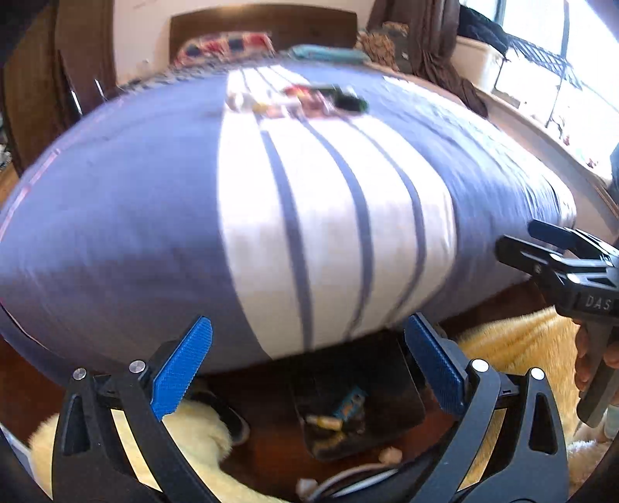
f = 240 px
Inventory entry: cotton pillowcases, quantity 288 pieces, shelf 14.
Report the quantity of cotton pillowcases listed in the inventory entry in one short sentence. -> The entry lists 288 pieces.
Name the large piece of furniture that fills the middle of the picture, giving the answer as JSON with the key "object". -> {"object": "bed"}
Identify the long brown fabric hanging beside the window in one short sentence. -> It is a curtain.
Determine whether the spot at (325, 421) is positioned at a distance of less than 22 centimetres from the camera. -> No.
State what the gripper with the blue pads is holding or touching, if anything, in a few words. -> Nothing; its jaws are empty.
